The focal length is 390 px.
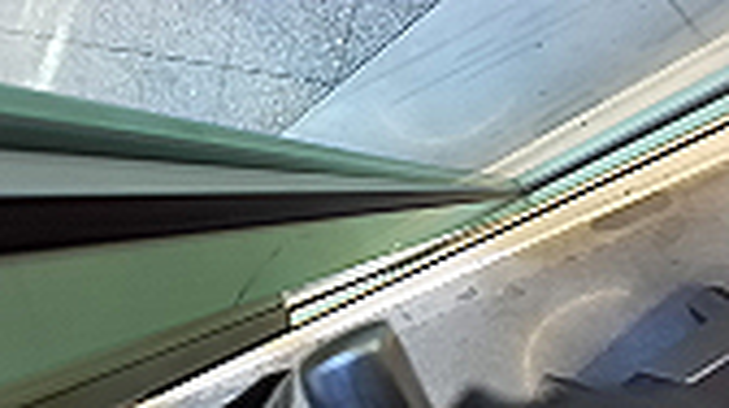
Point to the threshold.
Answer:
(457, 240)

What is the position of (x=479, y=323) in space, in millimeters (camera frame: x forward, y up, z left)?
(1035, -316, -308)

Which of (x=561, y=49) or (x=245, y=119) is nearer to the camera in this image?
(x=561, y=49)

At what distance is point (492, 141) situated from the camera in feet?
3.319

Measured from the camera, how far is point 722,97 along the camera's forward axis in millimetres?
587

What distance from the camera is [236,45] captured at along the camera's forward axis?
1.312 meters

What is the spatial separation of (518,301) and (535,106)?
1.602ft

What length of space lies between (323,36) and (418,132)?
44.6 cm

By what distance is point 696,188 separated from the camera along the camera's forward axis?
813mm

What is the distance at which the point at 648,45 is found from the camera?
0.858 metres

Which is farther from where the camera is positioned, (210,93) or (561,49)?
(210,93)

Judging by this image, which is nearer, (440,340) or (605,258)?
(605,258)

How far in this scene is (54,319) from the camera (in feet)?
0.451

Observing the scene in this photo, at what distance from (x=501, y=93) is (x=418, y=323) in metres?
0.663

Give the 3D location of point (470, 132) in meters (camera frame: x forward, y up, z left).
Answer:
(1.036, 0.189, -0.285)

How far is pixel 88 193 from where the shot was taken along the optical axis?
0.412 ft

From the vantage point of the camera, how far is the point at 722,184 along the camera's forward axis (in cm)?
79.3

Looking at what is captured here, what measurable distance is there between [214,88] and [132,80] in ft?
0.936
